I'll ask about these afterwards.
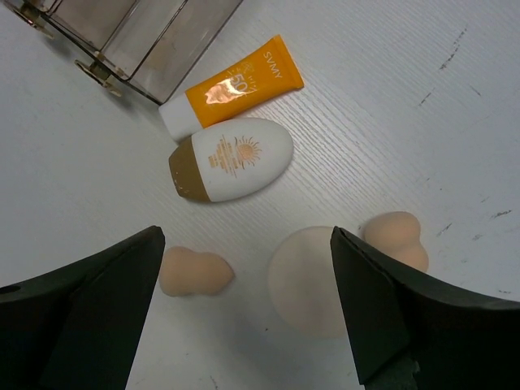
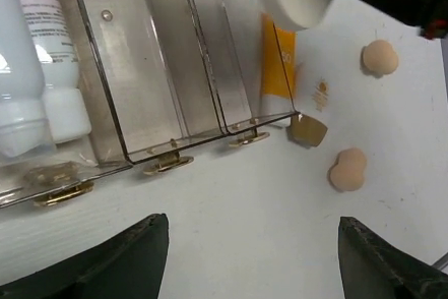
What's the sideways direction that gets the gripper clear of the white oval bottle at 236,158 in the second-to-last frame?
right

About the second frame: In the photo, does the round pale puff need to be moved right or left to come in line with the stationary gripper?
left

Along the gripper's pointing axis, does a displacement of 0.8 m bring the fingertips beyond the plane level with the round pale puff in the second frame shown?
Yes.

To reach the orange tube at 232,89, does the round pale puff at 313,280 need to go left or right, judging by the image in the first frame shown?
left

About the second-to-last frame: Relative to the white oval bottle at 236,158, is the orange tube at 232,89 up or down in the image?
up

